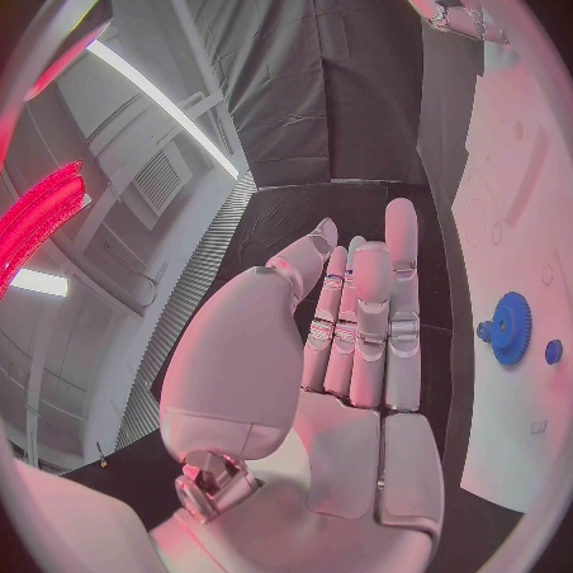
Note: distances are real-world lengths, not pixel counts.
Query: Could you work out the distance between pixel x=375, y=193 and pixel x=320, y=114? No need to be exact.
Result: about 572 mm
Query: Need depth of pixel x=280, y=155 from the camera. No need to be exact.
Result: about 1264 mm
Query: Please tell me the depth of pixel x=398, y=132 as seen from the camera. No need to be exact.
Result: about 792 mm
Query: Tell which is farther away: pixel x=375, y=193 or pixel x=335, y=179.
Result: pixel x=335, y=179
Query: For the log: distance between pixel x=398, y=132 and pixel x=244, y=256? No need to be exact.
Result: about 1229 mm
